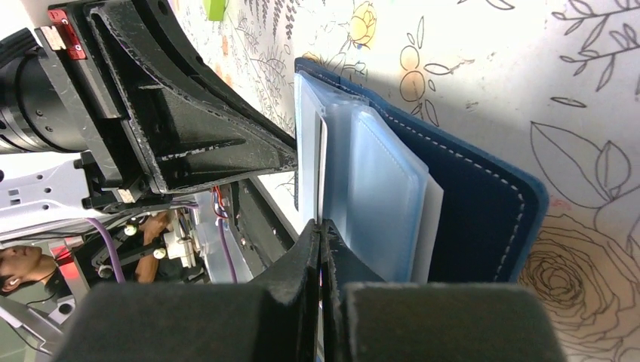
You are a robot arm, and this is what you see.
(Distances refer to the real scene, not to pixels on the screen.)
> Compute the norm of the vector from the spot at pixel x=432, y=37 to the spot at pixel x=78, y=262.
approx. 91 centimeters
> If I'm looking through this camera, how far away is the spot at pixel x=95, y=183?
approx. 37 centimeters
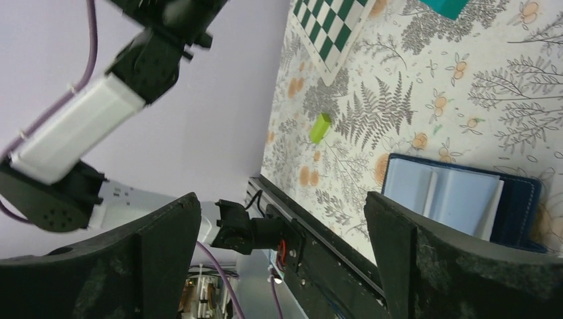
> Compute the norm of the vector from the spot at pixel x=340, y=92 to the spot at pixel x=299, y=113.
approx. 14 centimeters
> If I'm looking through this camera, how far away is the spot at pixel x=123, y=96?
approx. 32 centimeters
